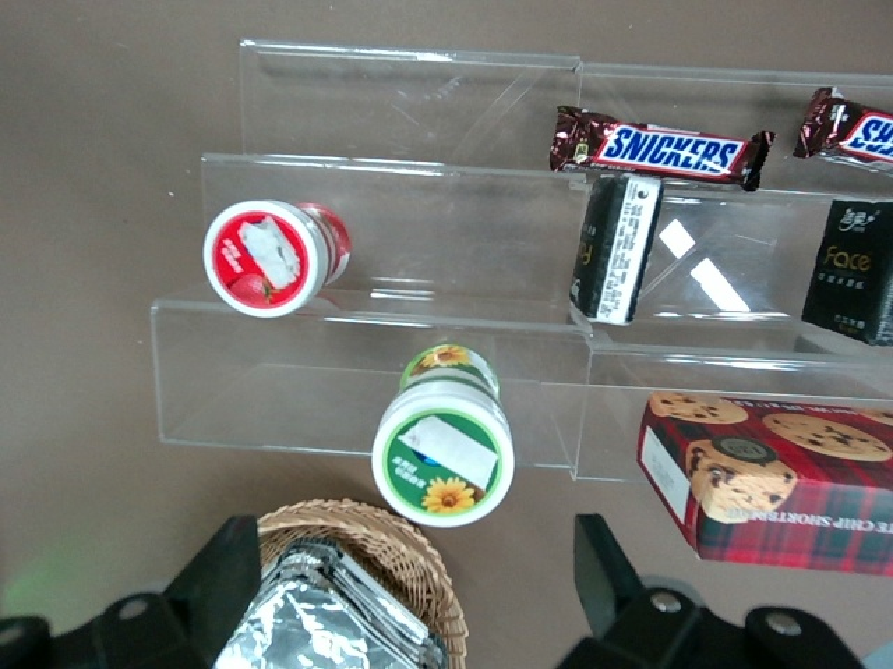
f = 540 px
If the photo were rotated 180 degrees, which side of the red-lidded canister at pixel column 267, row 258 would the green gum at pixel column 444, row 446 be on, right or left? Left.
Would the red-lidded canister at pixel column 267, row 258 get closer to the centre if the camera's view shifted right? No.
